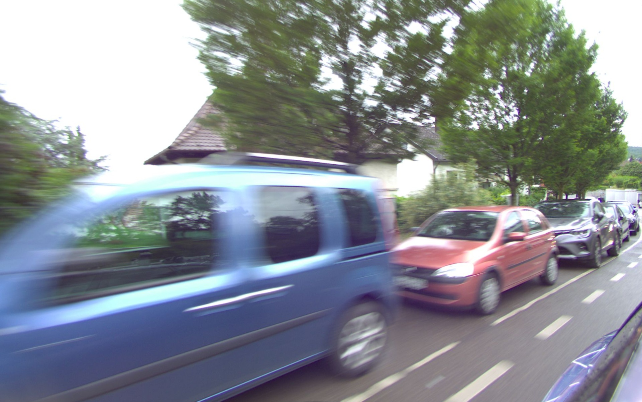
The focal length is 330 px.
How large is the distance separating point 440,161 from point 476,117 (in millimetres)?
15376

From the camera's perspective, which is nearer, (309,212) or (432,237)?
(309,212)

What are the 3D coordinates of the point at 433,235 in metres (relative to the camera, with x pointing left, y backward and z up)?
(-1.90, -5.41, -0.59)

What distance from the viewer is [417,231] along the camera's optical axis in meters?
5.91

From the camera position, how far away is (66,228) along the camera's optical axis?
1663 millimetres

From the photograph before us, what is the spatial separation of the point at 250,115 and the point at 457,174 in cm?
650

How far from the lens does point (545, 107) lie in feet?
33.1

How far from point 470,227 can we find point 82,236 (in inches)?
245

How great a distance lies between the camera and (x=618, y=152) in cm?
2123

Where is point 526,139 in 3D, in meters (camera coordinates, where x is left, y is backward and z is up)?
(-7.61, -12.04, 2.02)

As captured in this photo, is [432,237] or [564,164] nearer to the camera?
[432,237]

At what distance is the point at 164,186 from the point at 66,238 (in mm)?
549

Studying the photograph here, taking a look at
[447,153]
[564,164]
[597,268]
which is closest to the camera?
[597,268]

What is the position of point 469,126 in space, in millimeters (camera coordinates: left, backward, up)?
(-6048, -13136, 2706)

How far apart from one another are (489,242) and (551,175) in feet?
59.2

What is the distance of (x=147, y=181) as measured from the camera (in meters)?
1.96

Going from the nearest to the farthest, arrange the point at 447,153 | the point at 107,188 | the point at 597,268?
the point at 107,188 < the point at 597,268 < the point at 447,153

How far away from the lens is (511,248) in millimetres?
4806

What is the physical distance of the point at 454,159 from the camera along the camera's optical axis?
486 inches

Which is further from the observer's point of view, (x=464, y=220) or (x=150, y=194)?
(x=464, y=220)

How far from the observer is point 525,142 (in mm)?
13548

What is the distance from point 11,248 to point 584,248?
31.3 feet

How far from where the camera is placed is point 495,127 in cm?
1105
